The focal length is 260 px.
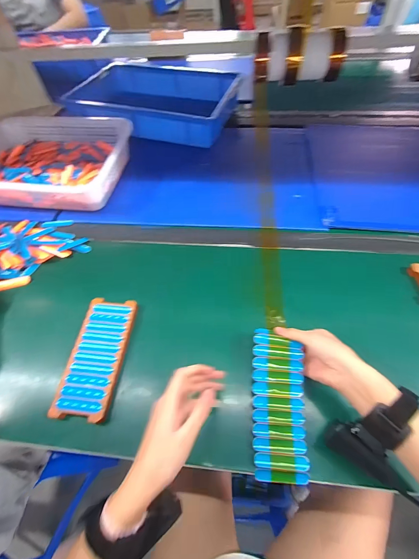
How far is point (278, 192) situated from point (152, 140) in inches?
14.64

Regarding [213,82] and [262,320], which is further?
[213,82]

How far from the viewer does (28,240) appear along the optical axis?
505mm

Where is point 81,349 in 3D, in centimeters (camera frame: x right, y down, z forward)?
(-19.0, 10.4, 39.4)

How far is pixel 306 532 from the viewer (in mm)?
486

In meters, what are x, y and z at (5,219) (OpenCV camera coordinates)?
(-0.461, -0.136, 0.601)

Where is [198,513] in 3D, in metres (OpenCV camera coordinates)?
(-0.020, 0.422, 0.478)

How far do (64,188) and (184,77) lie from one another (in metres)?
0.55

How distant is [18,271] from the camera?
19.15 inches

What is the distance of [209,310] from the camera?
0.43 meters

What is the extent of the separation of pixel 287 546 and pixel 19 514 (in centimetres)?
51.7

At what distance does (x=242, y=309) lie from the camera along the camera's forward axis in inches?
16.98

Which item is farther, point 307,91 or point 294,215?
point 307,91

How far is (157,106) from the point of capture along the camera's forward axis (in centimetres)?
80.9

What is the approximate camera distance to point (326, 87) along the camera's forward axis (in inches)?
44.78

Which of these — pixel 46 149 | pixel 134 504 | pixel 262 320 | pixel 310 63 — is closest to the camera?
pixel 134 504

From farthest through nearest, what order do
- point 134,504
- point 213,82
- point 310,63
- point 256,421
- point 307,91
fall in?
1. point 307,91
2. point 213,82
3. point 310,63
4. point 256,421
5. point 134,504

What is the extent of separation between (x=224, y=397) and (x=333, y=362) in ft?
0.57

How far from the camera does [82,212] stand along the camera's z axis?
0.58 m

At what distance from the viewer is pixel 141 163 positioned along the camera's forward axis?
0.67 metres

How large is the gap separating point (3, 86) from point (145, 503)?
970mm

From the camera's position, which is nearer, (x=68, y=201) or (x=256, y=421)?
(x=256, y=421)

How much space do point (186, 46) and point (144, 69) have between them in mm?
481
